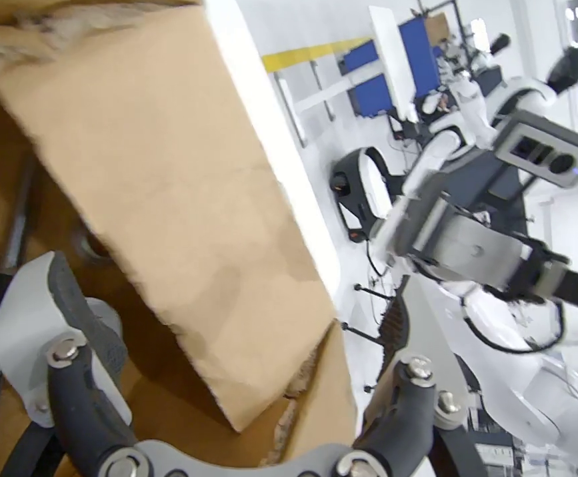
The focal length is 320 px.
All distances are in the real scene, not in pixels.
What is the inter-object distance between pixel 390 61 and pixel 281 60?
728 millimetres

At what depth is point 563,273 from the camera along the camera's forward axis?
229 mm

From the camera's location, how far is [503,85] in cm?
203.1

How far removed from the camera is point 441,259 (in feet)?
0.856

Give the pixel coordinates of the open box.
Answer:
[145, 159]

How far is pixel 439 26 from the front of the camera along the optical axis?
2.690m

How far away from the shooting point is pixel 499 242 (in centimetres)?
25.4

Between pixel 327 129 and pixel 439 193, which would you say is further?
pixel 327 129

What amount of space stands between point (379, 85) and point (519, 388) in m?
3.082

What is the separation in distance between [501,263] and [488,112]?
2089 mm

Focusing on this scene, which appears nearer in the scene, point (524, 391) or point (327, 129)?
point (524, 391)

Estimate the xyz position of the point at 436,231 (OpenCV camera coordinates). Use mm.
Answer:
(107, -5, 250)

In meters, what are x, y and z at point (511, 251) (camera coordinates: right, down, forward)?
(0.161, 0.009, 0.251)

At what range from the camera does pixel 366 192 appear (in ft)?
7.621

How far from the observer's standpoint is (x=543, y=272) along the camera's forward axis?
0.772 feet

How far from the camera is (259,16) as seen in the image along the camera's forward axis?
6.799 ft

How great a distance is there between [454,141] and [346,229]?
0.919 m

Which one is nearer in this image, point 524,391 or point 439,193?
point 439,193
